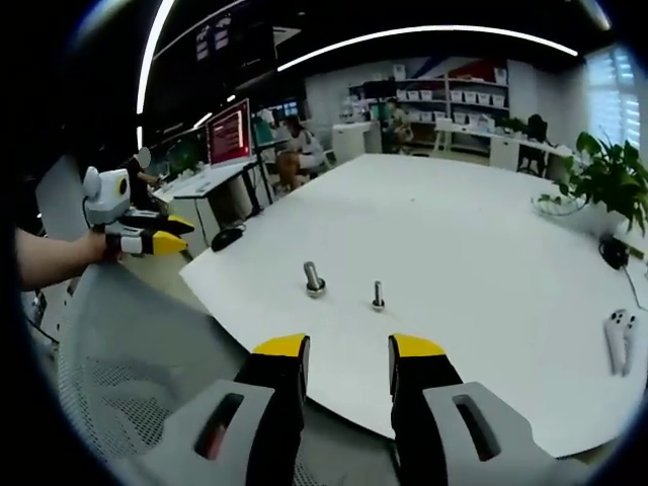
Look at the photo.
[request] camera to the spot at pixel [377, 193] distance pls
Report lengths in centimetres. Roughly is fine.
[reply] 72 cm
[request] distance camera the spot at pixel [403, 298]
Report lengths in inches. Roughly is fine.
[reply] 14 in
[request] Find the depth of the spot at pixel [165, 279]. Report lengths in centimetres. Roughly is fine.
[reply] 177 cm
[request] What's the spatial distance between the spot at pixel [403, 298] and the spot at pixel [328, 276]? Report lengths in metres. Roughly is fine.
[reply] 0.15 m
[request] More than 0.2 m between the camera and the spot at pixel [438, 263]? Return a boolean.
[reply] true
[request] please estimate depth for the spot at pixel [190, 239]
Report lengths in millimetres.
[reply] 1879 mm
